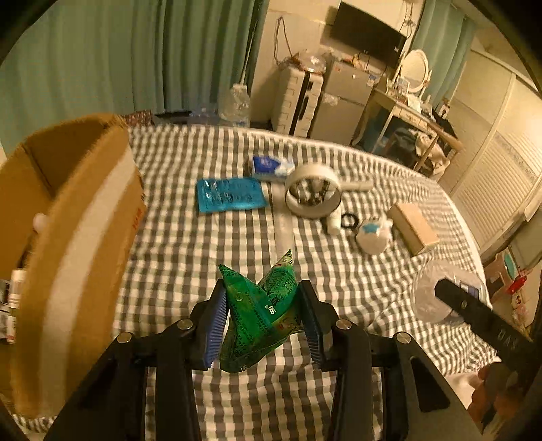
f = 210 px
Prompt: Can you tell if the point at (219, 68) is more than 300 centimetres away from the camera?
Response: no

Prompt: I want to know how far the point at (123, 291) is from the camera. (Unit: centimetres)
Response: 19.9 centimetres from the camera.

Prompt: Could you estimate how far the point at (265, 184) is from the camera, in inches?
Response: Around 13.1 inches.

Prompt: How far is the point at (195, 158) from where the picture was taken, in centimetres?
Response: 33.3 centimetres or so.

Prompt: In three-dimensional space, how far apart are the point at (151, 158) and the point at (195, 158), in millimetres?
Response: ~82 millimetres

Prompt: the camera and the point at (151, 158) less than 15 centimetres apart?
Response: no

